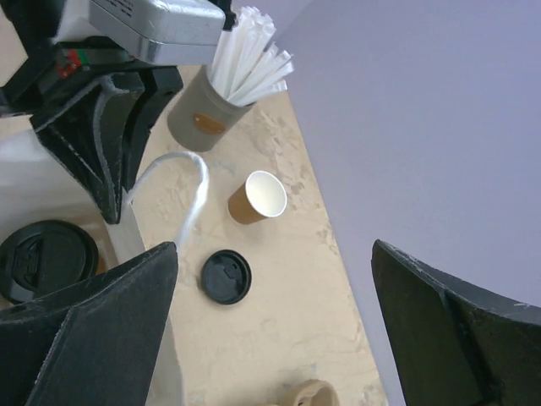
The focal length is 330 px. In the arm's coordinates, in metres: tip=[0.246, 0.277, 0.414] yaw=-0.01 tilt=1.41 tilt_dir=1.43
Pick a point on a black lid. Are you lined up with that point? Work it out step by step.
Black lid: at (226, 275)
Spot straight below the gripper: (89, 337)
Gap right in the image ≈ 0.189 m
Gap up in the image ≈ 0.115 m
Image right, in the arm's axes = (cos(yaw), sin(yaw)) = (cos(-0.01), sin(-0.01)) = (1.000, -0.010)
Image up, in the arm's axes = (-sin(yaw), cos(yaw)) = (0.010, 1.000)
Move = gap right × image right + gap up × image up = 0.189 × (1.000, -0.010) + 0.115 × (0.010, 1.000) = (0.190, 0.113) m
Target = tip + move = (0.246, 0.277) + (0.190, 0.113) = (0.436, 0.390) m
Length of the move = √(0.190² + 0.113²) = 0.221 m
Lined up (within 0.02 m)? 0.221 ≥ 0.02, so no
